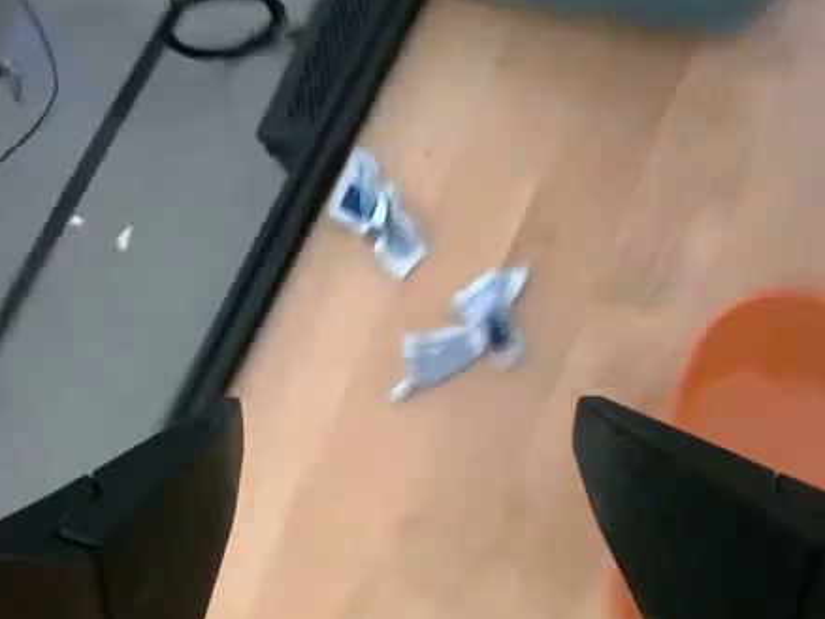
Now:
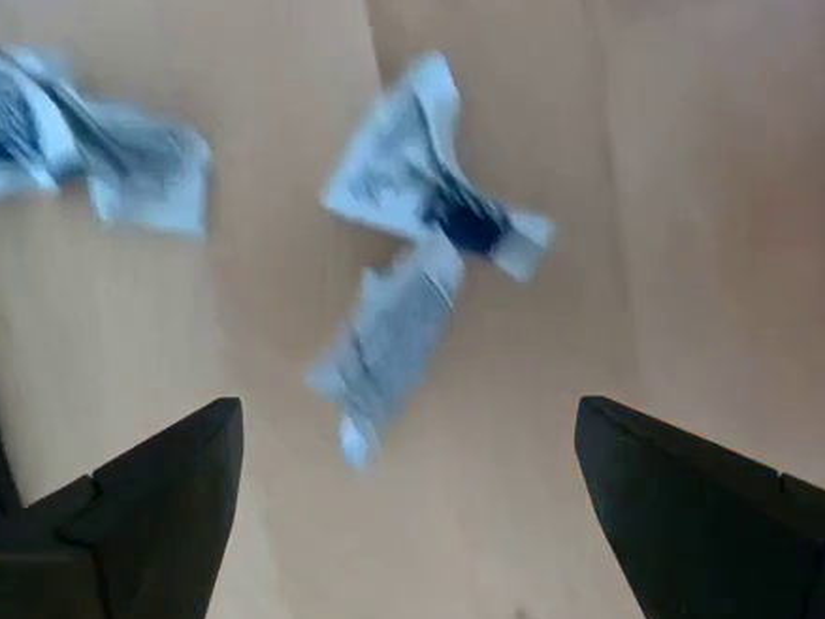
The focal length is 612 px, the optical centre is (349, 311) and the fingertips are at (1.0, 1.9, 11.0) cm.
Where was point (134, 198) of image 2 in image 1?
[388, 253]
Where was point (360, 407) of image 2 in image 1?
[412, 372]
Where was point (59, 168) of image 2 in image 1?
[372, 227]
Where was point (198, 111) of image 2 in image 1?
[432, 234]
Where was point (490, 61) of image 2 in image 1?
[544, 281]
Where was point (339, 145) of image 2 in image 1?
[471, 278]
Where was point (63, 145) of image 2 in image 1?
[379, 220]
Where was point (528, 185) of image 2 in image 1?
[530, 335]
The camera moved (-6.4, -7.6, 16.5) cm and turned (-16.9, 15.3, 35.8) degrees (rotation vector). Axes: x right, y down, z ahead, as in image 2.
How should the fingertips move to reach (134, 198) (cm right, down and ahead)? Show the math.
Same point in image 1: (388, 253)
Lens distortion: small
Without the rotation = (388, 253) rotated by (16.9, -15.3, -35.8) degrees = (124, 107)
Parallax in y = 107 - 198 = -91 px
Pixels from centre = 107 - 311 = -204 px
Depth = (focal length * move down - pixels from centre * move ahead) / parallax = (612 * (-7.6) - (-204) * 16.5) / (-91) = (-4651.2 - (-3366)) / (-91) = -1285.2 / (-91) = 14.1 cm
Right of the camera = (x - centre x) * depth / focal length = (134 - 349) * 14.1 / 612 = -5.0 cm
Down from the camera = (y - centre y) * depth / focal length = (198 - 311) * 14.1 / 612 = -2.6 cm
Offset = (right, down, depth) - fingertips = (-5.0, -2.6, 14.1) - (1.0, 1.9, 11.0) = (-6.0, -4.5, 3.1) cm
Between the fingers? no
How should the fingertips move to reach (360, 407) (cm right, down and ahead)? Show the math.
Same point in image 1: (412, 372)
Lens distortion: small
Without the rotation = (412, 372) rotated by (16.9, -15.3, -35.8) degrees = (225, 201)
Parallax in y = 201 - 407 = -206 px
Pixels from centre = 201 - 311 = -110 px
Depth = (focal length * move down - pixels from centre * move ahead) / parallax = (612 * (-7.6) - (-110) * 16.5) / (-206) = (-4651.2 - (-1815)) / (-206) = -2836.2 / (-206) = 13.8 cm
Right of the camera = (x - centre x) * depth / focal length = (360 - 349) * 13.8 / 612 = 0.2 cm
Down from the camera = (y - centre y) * depth / focal length = (407 - 311) * 13.8 / 612 = 2.2 cm
Offset = (right, down, depth) - fingertips = (0.2, 2.2, 13.8) - (1.0, 1.9, 11.0) = (-0.8, 0.3, 2.8) cm
Between the fingers? no
